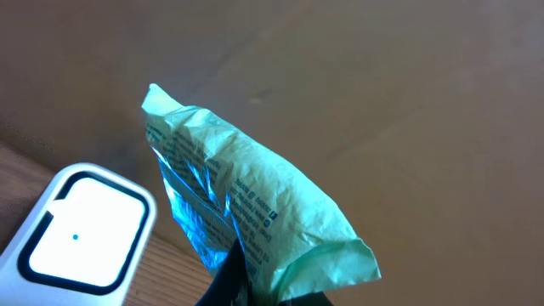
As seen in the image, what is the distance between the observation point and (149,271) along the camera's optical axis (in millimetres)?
309

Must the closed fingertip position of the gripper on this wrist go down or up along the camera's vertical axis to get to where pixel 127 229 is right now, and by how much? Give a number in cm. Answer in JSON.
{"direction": "down", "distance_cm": 3.0}

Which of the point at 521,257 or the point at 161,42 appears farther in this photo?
the point at 521,257

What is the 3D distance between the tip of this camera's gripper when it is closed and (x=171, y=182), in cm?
4.7

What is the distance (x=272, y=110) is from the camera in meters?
0.26

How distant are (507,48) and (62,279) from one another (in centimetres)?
38.4

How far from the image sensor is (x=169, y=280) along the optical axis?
0.32m

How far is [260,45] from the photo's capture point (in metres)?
0.23

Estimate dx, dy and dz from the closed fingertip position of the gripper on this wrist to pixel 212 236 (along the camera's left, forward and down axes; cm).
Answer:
(2.0, 0.4, -0.4)

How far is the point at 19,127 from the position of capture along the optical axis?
280 mm

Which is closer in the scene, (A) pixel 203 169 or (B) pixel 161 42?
(A) pixel 203 169

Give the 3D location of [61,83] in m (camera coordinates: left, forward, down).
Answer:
(0.192, 0.253, -0.063)

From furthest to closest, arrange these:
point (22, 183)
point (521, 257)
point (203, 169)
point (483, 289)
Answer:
point (483, 289) > point (521, 257) > point (22, 183) > point (203, 169)

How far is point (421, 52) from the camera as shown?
229 mm

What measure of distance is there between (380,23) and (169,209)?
29.8cm

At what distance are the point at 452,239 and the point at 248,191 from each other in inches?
15.03

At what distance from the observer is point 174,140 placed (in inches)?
3.99

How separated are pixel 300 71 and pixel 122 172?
8.79 inches

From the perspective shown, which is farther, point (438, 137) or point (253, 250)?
point (438, 137)

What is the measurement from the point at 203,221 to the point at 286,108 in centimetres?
17.6

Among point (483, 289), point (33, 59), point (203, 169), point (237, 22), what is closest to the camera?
point (203, 169)

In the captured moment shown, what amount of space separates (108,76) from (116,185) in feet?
0.33

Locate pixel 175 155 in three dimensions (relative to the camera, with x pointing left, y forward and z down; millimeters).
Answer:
(35, 102, 1)

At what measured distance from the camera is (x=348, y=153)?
285 millimetres

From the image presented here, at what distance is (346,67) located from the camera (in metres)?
0.24

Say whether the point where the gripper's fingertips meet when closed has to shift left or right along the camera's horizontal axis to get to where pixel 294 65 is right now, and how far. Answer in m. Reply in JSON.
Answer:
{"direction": "right", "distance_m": 0.022}

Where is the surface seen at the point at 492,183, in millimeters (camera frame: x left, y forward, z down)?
(-249, 304, 35)
